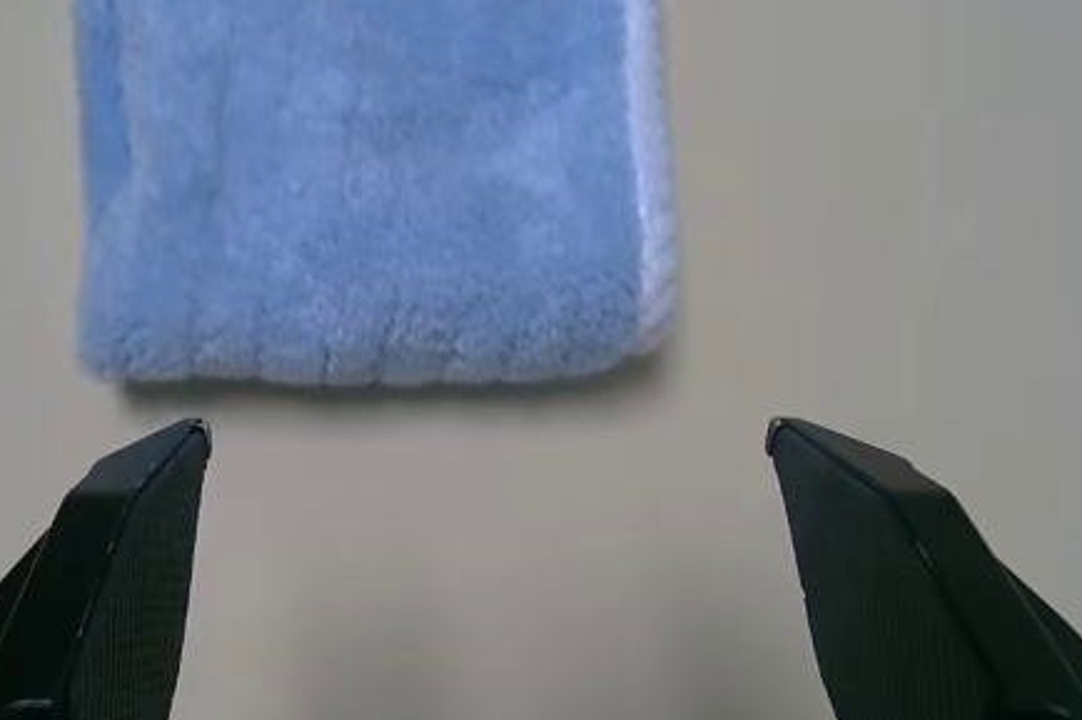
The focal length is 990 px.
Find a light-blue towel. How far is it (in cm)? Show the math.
Position in the image: (367, 18)
Endpoints: (81, 95), (661, 86)
Apparent size = sqrt((661 - 81)^2 + (95 - 86)^2) = 580 px
Real size ≈ 12.9 cm
Distance = focal length * real size / apparent size = 990 * 12.9 / 580 = 22.0 cm
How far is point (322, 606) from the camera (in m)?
0.209
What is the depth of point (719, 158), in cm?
22.3
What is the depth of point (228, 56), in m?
0.207
